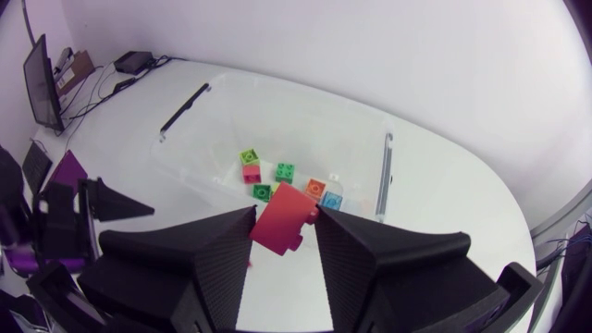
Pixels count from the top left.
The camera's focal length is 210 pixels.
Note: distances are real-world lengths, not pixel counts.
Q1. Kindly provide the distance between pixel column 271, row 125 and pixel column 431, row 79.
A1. 414 millimetres

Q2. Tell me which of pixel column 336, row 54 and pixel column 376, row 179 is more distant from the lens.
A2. pixel column 336, row 54

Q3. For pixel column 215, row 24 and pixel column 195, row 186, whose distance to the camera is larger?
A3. pixel column 215, row 24

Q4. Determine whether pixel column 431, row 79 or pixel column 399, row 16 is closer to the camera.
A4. pixel column 399, row 16

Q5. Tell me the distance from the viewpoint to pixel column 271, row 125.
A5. 354 millimetres

